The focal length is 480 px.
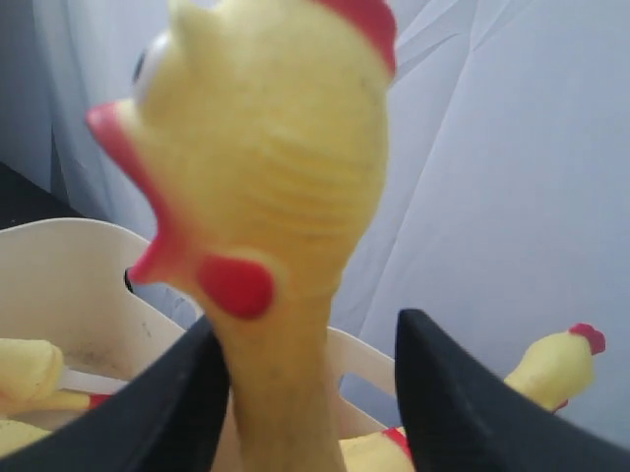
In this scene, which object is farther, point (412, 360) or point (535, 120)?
point (535, 120)

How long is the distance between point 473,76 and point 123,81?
1.428 feet

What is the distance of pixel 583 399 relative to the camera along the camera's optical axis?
15.82 inches

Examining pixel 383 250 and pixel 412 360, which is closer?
pixel 412 360

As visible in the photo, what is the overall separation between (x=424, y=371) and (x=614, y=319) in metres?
0.350

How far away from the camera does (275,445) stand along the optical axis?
0.329 feet

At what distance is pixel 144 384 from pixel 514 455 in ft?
0.191

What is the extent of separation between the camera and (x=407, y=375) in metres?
0.108

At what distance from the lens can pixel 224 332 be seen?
94mm

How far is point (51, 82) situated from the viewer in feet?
2.784

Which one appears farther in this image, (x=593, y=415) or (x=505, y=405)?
(x=593, y=415)

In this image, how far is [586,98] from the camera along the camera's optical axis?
0.340 metres

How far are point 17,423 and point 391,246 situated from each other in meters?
0.316

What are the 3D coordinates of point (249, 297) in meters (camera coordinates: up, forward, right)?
(-0.015, 0.088, -0.012)

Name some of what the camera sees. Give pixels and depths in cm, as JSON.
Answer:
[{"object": "cream tub wall", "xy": [59, 256], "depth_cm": 38.9}]

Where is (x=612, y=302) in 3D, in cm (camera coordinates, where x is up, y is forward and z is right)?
(-6.5, 36.9, 22.6)

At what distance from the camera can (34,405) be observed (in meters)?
0.326

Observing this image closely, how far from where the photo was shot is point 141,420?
2.83 inches
